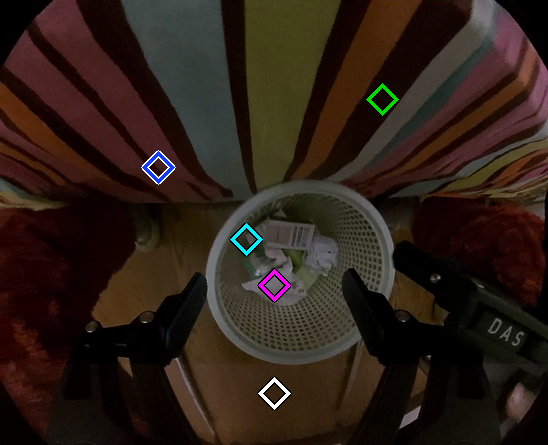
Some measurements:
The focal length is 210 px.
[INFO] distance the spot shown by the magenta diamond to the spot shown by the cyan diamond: 3.8 in.
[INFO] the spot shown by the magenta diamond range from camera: 12.8 in.
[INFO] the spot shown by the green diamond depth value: 3.0 in.
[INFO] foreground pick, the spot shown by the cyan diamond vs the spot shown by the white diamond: The spot shown by the cyan diamond.
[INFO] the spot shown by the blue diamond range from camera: 5.3 in.
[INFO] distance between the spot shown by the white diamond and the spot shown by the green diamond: 27.6 in.
